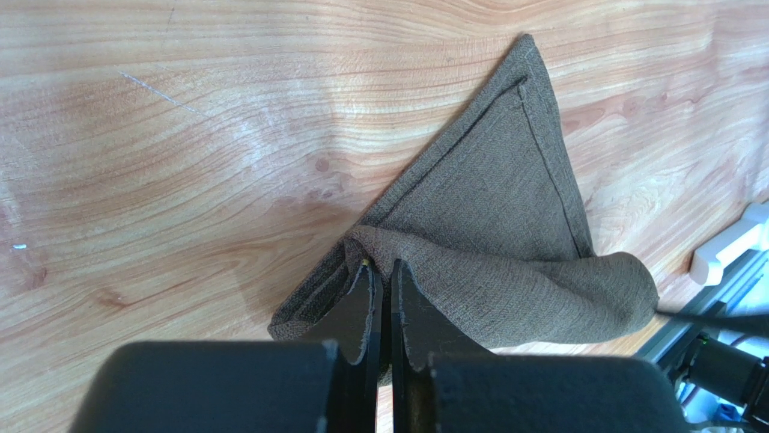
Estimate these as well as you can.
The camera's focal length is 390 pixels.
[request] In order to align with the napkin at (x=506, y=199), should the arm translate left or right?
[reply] right
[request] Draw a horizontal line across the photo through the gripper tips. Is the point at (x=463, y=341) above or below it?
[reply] below
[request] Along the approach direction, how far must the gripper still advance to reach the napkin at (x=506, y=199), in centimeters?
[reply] 6.1
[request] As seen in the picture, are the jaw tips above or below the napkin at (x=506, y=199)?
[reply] below
